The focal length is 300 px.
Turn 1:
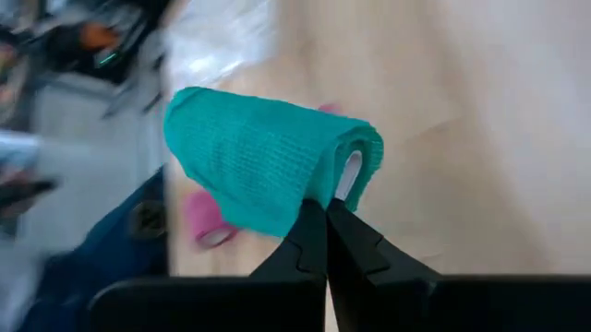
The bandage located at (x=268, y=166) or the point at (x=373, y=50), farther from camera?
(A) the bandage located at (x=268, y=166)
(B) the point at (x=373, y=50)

B

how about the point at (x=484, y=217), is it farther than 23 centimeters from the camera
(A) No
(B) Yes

A

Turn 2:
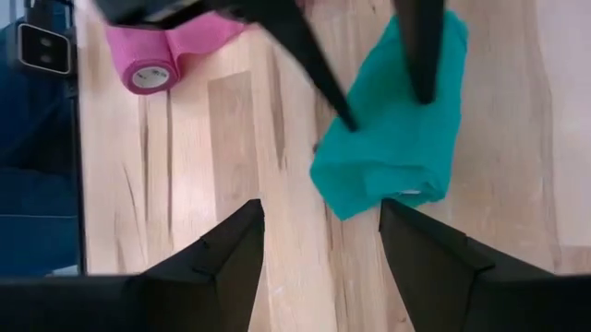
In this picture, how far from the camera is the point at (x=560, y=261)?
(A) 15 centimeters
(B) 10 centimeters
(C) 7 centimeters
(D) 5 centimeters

A

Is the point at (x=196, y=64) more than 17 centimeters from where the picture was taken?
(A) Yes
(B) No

A

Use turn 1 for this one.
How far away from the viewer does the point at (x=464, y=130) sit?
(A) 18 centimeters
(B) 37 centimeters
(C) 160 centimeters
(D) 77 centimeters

A

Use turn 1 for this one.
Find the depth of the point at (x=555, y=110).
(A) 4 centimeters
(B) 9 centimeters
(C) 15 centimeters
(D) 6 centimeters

C

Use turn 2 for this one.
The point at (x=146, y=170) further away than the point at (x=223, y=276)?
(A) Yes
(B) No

A

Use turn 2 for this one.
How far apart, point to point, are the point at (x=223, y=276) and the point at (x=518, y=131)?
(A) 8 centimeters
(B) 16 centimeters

B

